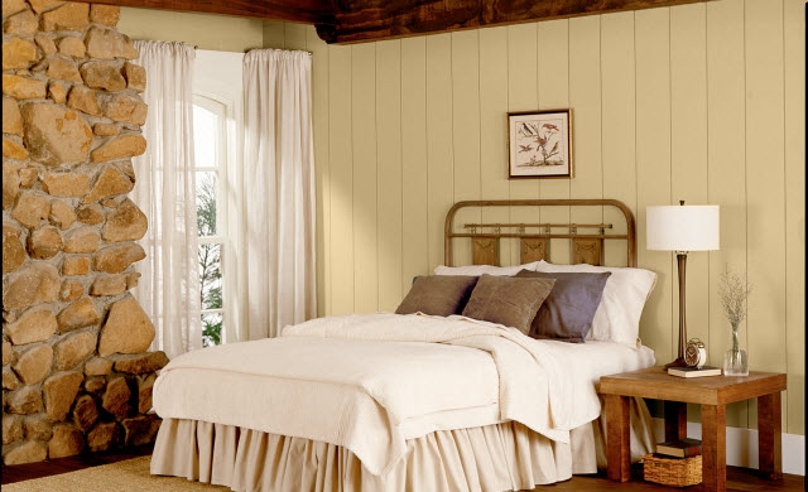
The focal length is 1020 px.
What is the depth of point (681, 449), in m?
4.76
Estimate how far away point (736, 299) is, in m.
5.09
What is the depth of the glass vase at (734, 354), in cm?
474.6
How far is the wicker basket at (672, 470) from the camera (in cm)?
469.9
